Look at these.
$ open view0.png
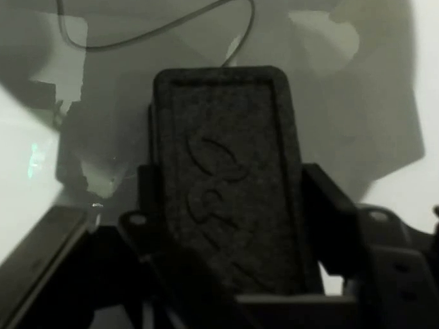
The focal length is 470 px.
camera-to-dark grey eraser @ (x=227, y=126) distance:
16.0 cm
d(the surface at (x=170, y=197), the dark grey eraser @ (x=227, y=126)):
3.1 cm
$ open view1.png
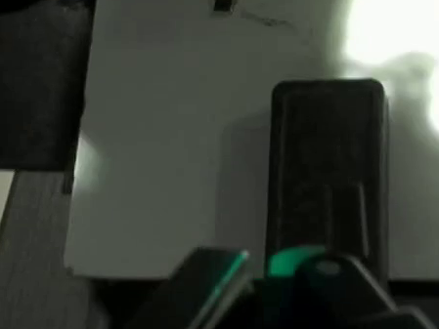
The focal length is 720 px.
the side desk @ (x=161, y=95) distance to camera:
37.0 cm
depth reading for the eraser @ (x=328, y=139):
30.7 cm
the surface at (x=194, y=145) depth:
35.7 cm
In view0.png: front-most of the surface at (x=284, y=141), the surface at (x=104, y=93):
The surface at (x=284, y=141)
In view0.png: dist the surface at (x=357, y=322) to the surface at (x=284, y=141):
7.3 cm
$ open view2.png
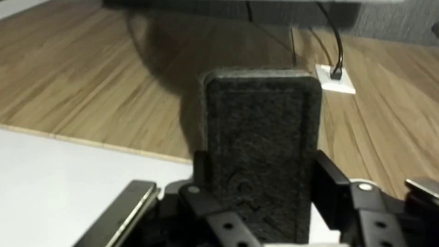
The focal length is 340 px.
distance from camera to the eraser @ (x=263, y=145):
14.9 cm
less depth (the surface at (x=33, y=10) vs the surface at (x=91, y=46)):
The surface at (x=91, y=46)
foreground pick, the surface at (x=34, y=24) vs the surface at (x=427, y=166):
The surface at (x=427, y=166)
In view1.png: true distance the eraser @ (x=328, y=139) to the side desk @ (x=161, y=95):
10.1 cm
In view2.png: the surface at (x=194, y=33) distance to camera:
108.7 cm
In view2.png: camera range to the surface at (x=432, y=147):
67.5 cm
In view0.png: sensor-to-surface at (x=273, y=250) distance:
14.8 cm
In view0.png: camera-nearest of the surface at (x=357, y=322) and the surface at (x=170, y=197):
The surface at (x=357, y=322)
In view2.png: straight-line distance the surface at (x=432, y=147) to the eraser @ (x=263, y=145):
65.9 cm
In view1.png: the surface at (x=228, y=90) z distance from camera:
36.0 cm
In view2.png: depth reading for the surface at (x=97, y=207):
44.8 cm
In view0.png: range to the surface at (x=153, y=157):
16.8 cm
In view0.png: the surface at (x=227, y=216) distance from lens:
14.9 cm
